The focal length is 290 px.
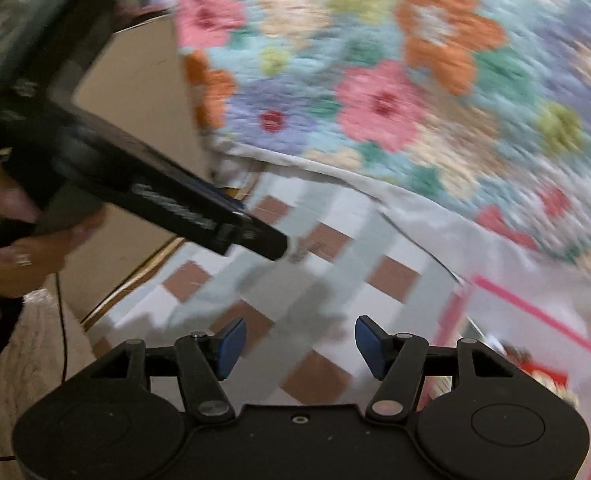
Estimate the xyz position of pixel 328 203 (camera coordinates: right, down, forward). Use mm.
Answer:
(62, -70, 549)

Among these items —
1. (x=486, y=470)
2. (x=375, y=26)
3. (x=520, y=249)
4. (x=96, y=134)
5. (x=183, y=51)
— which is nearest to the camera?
(x=486, y=470)

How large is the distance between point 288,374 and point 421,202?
0.326 m

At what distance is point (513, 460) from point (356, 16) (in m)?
0.516

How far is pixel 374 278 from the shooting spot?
0.453 m

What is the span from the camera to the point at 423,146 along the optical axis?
406mm

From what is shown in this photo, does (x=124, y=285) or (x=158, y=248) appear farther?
(x=158, y=248)

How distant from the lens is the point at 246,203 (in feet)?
1.949

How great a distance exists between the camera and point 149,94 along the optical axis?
1.227ft

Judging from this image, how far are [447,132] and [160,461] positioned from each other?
0.452 m

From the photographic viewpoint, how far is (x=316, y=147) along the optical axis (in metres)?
0.497

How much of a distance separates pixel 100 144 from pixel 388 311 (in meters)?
0.411

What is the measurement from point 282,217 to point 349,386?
0.331 meters

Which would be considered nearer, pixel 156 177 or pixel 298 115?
pixel 156 177

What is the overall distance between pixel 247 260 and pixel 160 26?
0.417m

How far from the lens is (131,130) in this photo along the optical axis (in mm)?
378

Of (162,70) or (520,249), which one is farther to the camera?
(162,70)

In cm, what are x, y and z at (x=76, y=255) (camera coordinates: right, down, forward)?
(-34.5, 1.9, 37.0)

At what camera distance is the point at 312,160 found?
1.671ft

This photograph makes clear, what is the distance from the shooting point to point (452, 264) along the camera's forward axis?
430 mm

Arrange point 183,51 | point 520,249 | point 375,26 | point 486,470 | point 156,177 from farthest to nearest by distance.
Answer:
point 183,51, point 375,26, point 520,249, point 156,177, point 486,470

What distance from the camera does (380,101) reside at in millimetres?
427

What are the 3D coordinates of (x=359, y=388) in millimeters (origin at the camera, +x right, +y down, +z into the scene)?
(82, 189, 335)
